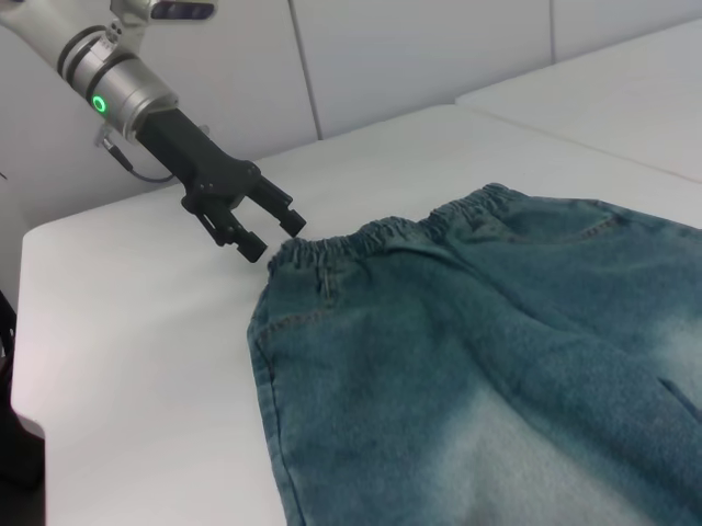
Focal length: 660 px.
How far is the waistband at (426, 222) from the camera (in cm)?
59.0
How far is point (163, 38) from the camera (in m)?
0.791
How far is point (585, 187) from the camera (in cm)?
62.3
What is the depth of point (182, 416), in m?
0.440
